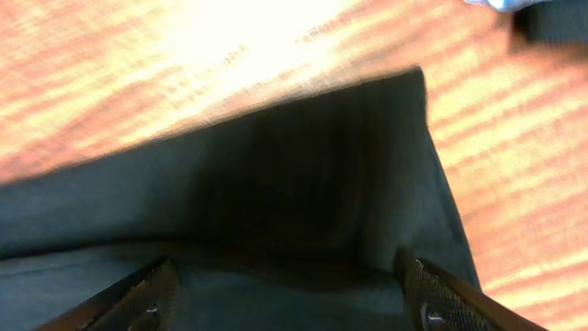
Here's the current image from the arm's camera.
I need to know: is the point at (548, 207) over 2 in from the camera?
Yes.
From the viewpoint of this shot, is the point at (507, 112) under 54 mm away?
No.
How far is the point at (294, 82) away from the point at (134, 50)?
It's about 5.8 cm.
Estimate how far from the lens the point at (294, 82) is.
10.6 cm or so.
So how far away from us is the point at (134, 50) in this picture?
Maybe 10.4 cm.
